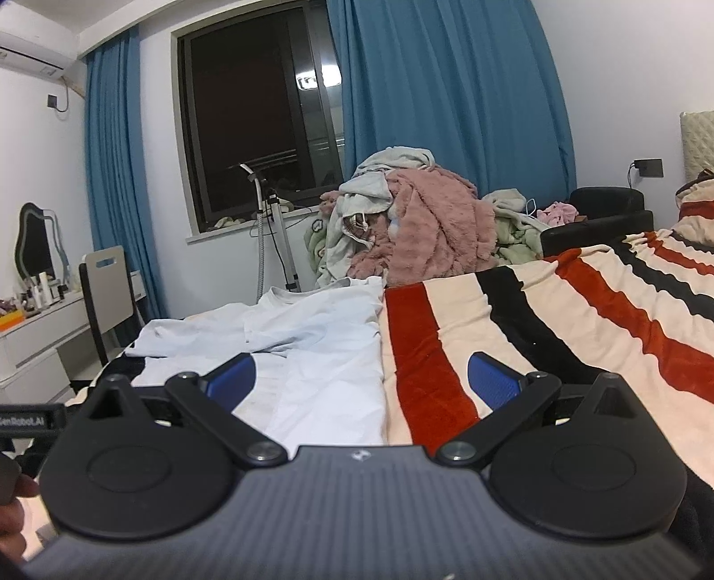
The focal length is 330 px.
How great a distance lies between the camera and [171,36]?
146.0 cm

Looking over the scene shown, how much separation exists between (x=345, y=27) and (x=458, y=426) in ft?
6.396

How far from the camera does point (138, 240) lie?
1.641 metres

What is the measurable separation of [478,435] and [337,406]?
33.3 cm

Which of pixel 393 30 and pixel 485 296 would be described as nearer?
pixel 485 296

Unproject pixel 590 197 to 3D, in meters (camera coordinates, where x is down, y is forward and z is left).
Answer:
(-0.430, 1.447, -1.238)

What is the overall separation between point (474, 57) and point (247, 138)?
1419 mm

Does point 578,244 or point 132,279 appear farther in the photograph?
point 132,279

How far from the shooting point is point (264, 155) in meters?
1.807

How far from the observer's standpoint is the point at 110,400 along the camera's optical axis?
0.066 metres

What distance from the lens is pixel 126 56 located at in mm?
1382

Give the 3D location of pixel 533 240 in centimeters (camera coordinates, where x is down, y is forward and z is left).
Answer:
(-15.1, 121.8, -70.0)

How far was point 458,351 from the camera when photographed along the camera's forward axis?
1.589ft

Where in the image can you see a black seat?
(603,214)

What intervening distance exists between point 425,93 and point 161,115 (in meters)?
1.588

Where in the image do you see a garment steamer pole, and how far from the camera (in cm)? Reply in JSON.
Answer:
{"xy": [283, 241], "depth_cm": 149.9}

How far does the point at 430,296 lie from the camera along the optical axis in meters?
0.681

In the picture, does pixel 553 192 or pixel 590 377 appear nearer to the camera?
pixel 590 377

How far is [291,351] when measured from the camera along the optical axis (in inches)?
21.46
